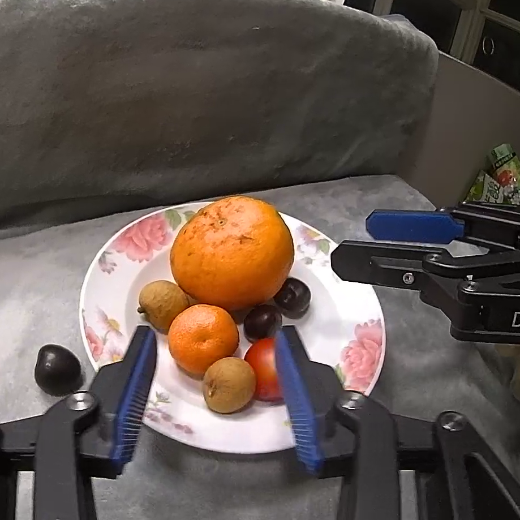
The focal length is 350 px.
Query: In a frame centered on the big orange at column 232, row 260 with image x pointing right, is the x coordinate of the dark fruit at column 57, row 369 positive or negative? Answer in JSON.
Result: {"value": "negative"}
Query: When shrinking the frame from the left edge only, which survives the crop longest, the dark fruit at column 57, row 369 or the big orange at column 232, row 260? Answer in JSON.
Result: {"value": "the big orange"}
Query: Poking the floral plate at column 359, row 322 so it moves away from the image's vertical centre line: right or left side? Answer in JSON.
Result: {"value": "left"}
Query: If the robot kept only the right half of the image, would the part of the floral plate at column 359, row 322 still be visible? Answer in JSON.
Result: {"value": "yes"}
